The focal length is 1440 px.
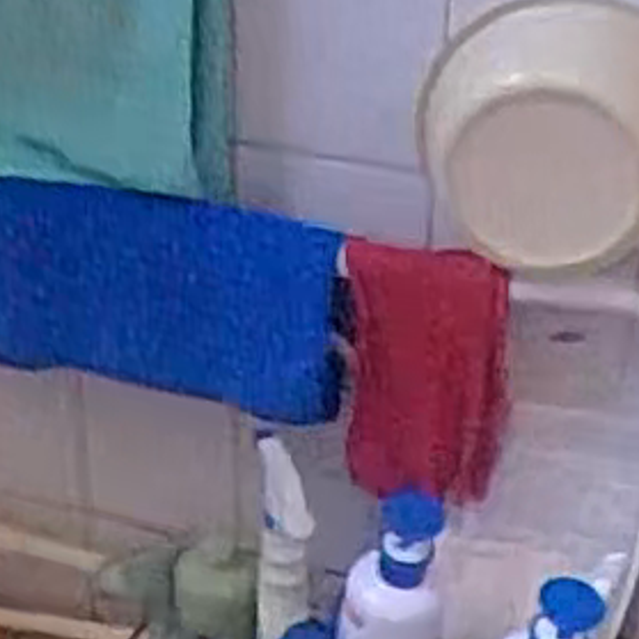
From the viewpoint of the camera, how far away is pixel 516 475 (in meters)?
1.12

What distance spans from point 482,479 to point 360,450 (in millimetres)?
97

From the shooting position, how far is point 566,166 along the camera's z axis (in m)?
0.94

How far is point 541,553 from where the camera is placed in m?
1.14

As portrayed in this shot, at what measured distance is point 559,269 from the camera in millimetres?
983

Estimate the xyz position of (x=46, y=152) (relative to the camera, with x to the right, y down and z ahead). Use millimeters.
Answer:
(-205, -125, 1085)

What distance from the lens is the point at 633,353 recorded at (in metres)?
1.02

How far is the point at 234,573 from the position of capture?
1.16 m

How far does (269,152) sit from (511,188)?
224 millimetres

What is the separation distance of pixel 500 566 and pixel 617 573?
0.09 metres

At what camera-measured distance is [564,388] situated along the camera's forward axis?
1.06 meters

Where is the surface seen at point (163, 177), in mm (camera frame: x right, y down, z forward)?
(-118, -106, 1092)

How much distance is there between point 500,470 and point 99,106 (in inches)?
16.11

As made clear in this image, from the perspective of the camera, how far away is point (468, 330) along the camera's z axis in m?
1.05

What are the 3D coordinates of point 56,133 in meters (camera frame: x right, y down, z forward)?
(-0.196, -0.137, 1.075)

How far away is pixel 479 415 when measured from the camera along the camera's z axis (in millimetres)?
1098
